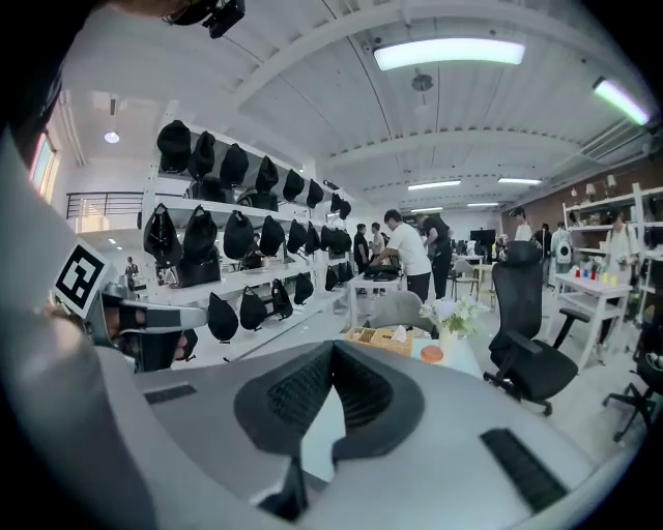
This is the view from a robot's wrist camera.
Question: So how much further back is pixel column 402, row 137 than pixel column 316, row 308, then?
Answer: 0.61m

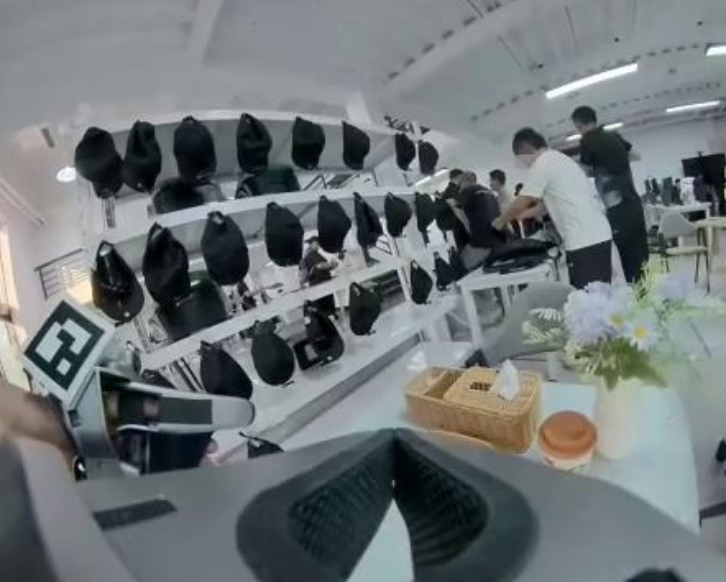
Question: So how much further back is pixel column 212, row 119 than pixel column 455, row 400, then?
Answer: 0.41m

